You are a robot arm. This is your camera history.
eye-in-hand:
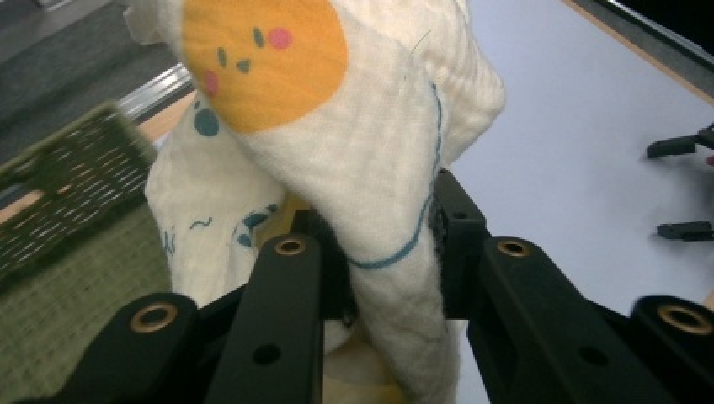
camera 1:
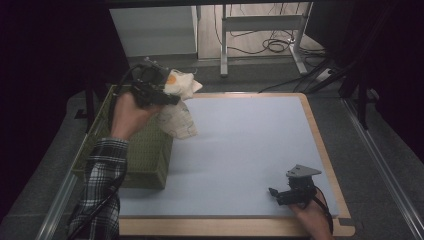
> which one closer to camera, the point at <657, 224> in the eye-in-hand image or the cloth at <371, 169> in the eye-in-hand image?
the cloth at <371, 169> in the eye-in-hand image
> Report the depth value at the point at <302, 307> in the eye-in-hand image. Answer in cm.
6.1 centimetres
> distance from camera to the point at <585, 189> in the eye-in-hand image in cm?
39.3 centimetres
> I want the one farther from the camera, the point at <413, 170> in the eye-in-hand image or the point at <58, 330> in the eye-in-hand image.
the point at <58, 330> in the eye-in-hand image
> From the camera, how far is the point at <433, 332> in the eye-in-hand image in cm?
8.8 centimetres
